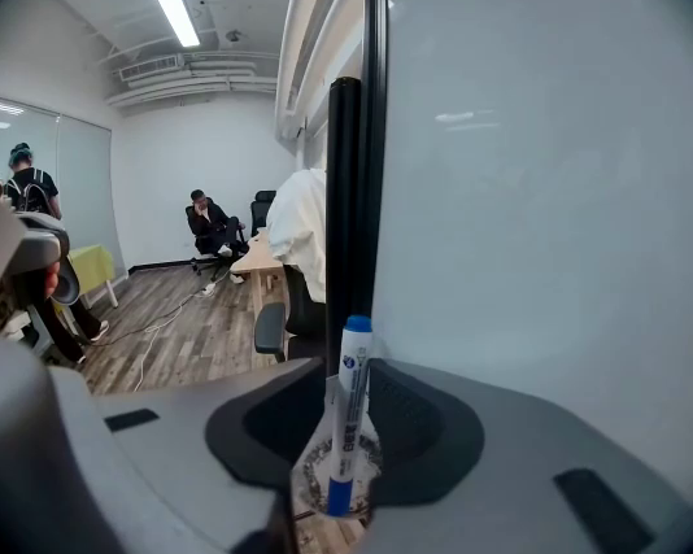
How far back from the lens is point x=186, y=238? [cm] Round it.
Depth: 253 cm.
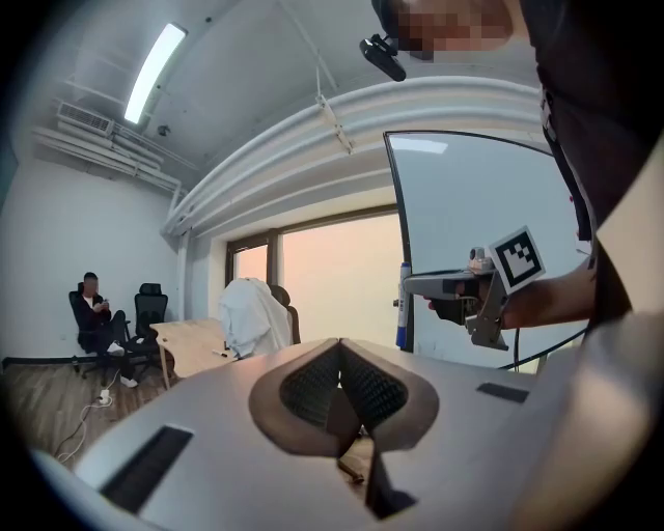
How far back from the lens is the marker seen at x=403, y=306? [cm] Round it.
Depth: 24 cm.
